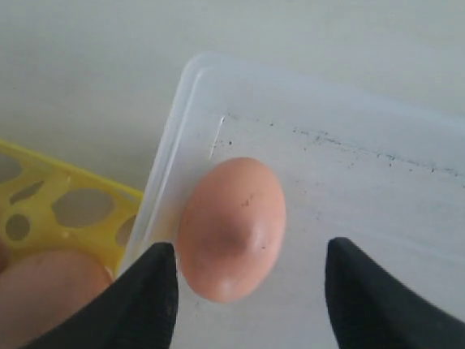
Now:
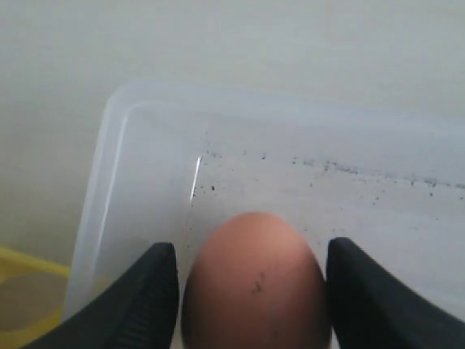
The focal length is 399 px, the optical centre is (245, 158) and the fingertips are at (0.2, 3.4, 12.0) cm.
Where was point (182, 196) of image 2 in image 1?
[205, 146]
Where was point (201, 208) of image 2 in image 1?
[219, 158]
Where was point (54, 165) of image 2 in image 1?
[97, 111]
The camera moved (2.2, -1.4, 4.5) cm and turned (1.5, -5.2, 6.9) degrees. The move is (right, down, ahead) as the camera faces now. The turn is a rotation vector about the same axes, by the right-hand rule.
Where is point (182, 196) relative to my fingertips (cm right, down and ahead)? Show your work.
Same point in image 1: (205, 146)
Lens distortion: small
Corrected for the turn = (205, 146) rotated by (-1.5, 5.2, -6.9) degrees = (241, 159)
Parallax in x = 241 − 182 = 59 px
Pixels from centre = 241 − 245 = -4 px
Depth = (focal length × move right − pixels from centre × move ahead) ÷ parallax = (399 × 2.2 − (-4) × 4.5) ÷ 59 = (877.8 − (-18)) ÷ 59 = 895.8 ÷ 59 = 15.2 cm
Right of the camera = (x − centre x) × depth ÷ focal length = (182 − 245) × 15.2 ÷ 399 = -2.4 cm
Down from the camera = (y − centre y) × depth ÷ focal length = (196 − 158) × 15.2 ÷ 399 = 1.4 cm
Offset = (right, down, depth) − fingertips = (-2.4, 1.4, 15.2) − (0.2, 3.4, 12.0) = (-2.6, -2.0, 3.2) cm
Between the fingers? no
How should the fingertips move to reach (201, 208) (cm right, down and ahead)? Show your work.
Same point in image 1: (219, 158)
Lens distortion: small
Corrected for the turn = (219, 158) rotated by (-1.5, 5.2, -6.9) degrees = (256, 169)
Parallax in x = 256 − 201 = 55 px
Pixels from centre = 256 − 245 = 11 px
Depth = (focal length × move right − pixels from centre × move ahead) ÷ parallax = (399 × 2.2 − 11 × 4.5) ÷ 55 = (877.8 − 49.5) ÷ 55 = 828.3 ÷ 55 = 15.1 cm
Right of the camera = (x − centre x) × depth ÷ focal length = (201 − 245) × 15.1 ÷ 399 = -1.7 cm
Down from the camera = (y − centre y) × depth ÷ focal length = (208 − 158) × 15.1 ÷ 399 = 1.9 cm
Offset = (right, down, depth) − fingertips = (-1.7, 1.9, 15.1) − (0.2, 3.4, 12.0) = (-1.9, -1.5, 3.1) cm
Between the fingers? no
